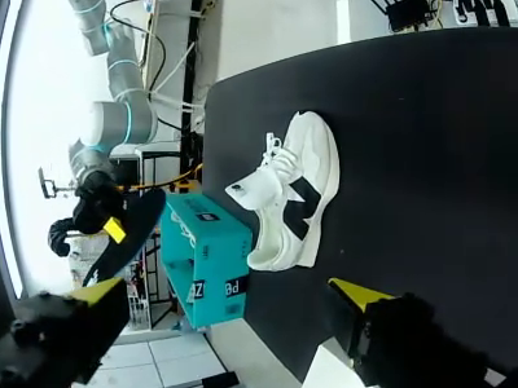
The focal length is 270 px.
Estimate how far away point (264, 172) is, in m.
0.436
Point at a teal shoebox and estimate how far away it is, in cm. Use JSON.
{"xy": [205, 245], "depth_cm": 63.3}
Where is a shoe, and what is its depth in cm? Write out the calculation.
Pixel: (290, 190)
Opposite edges: (256, 269), (306, 111)
Span in the image = √((306 − 256)² + (269 − 111)²) = 166 px
Real span ≈ 28.4 cm
Distance = focal length × real span ÷ span in the image = 270 × 28.4 ÷ 166 = 46.2 cm
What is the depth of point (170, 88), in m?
3.437
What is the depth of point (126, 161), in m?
2.892
